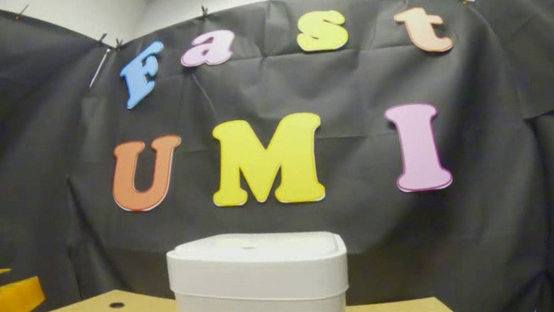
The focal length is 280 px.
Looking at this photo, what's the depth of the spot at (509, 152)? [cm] 62.3
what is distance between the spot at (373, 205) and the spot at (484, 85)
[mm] 618
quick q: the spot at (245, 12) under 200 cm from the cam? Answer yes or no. yes
